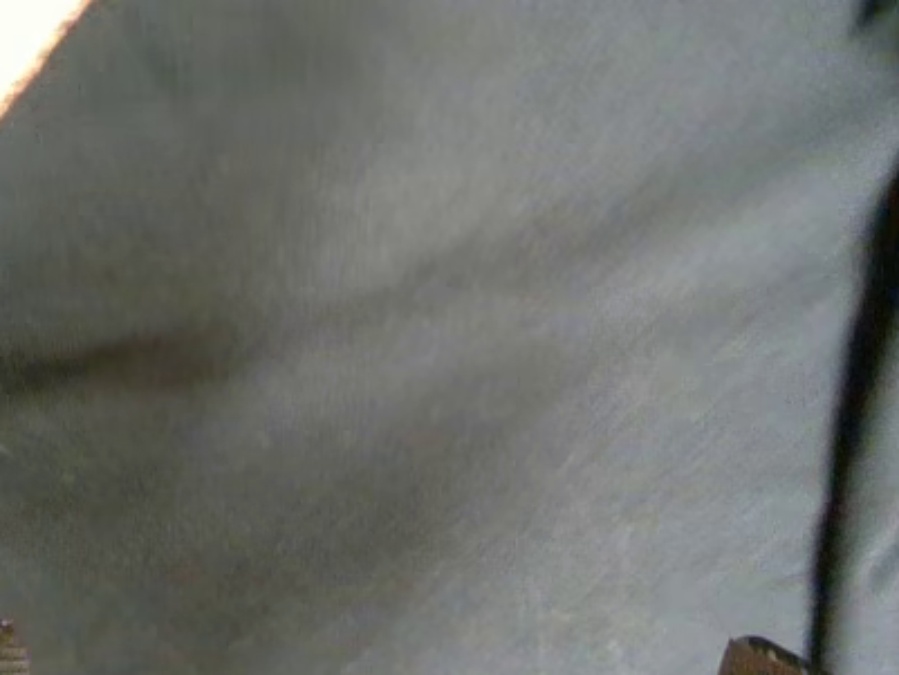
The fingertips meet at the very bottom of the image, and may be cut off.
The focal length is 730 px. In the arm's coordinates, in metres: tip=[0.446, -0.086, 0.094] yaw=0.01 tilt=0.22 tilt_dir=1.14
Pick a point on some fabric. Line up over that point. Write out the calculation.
Fabric: pixel (314, 393)
Spot straight below the gripper: (336, 442)
Offset right in the image ≈ -0.006 m
Offset up in the image ≈ 0.013 m
Image right, in the arm's axes = (cos(yaw), sin(yaw)) = (cos(0.01), sin(0.01)) = (1.000, 0.010)
Image up, in the arm's axes = (-sin(yaw), cos(yaw)) = (-0.010, 1.000)
Move = offset right × image right + offset up × image up = -0.006 × (1.000, 0.010) + 0.013 × (-0.010, 1.000) = (-0.006, 0.013) m
Goal = tip + move = (0.446, -0.086) + (-0.006, 0.013) = (0.440, -0.073) m
Length of the move = √((-0.006)² + 0.013²) = 0.014 m
Lined up before the move (within 0.02 m)? 0.014 < 0.02, so yes
